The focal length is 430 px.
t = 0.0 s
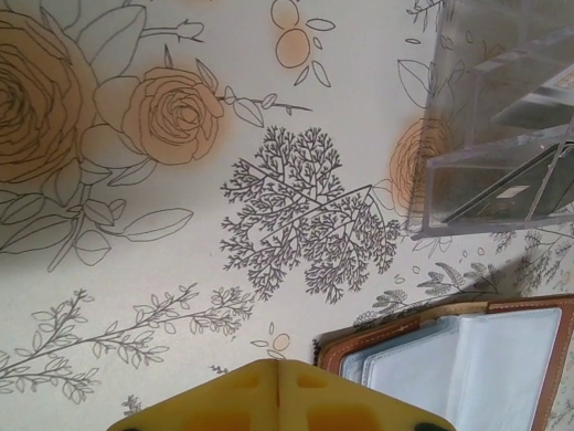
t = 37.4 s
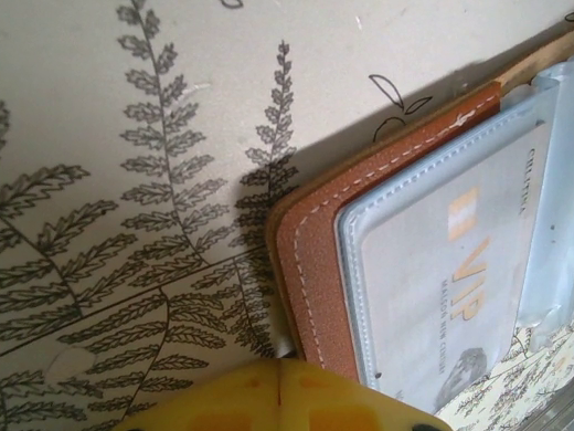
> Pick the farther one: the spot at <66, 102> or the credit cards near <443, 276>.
The credit cards near <443, 276>
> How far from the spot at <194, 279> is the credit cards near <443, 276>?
0.058m
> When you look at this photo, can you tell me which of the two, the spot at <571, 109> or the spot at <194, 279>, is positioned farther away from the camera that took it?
The spot at <571, 109>
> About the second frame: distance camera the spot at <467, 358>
0.128m
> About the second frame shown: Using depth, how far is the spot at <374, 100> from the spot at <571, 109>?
0.053m
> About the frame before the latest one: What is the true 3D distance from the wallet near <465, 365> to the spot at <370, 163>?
0.121m
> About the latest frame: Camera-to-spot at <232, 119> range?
0.063m
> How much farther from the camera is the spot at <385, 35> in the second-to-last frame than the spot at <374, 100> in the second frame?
0.074m
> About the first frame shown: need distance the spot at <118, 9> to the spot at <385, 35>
0.090m
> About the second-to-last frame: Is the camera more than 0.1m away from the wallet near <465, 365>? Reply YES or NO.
YES
